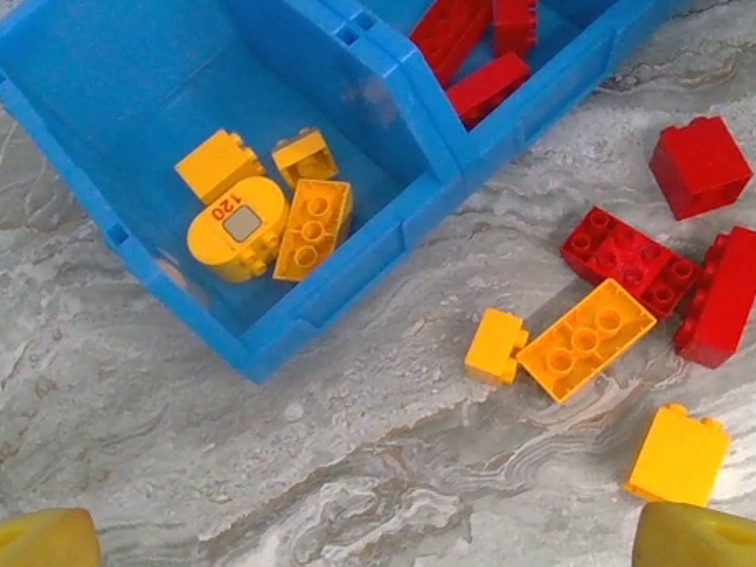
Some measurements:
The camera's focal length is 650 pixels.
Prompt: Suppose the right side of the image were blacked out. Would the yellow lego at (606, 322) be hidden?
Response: yes

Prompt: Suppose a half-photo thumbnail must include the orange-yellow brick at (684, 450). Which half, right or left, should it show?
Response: right

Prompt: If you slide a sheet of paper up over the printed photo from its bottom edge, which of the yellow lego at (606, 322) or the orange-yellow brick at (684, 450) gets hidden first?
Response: the orange-yellow brick

